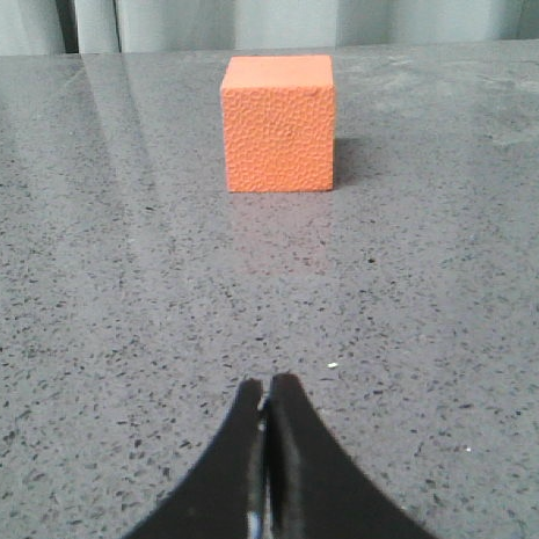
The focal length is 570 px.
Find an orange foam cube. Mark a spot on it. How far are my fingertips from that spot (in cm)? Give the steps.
Where the fingertips would meet: at (280, 421), depth: about 11.7 cm
Orange foam cube: at (276, 97), depth: about 29.6 cm
Forward = object depth - fingertip depth = 29.6 - 11.7 = 17.9 cm
Right of the fingertips: about 0.2 cm
Down from the fingertips: about -11.8 cm
Straight-line distance = sqrt(forward^2 + right^2 + down^2) = sqrt(17.9^2 + 0.2^2 + (-11.8)^2) = 21.4 cm
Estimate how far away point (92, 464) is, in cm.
17.4
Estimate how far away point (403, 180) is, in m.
0.332
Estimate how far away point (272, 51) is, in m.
0.603
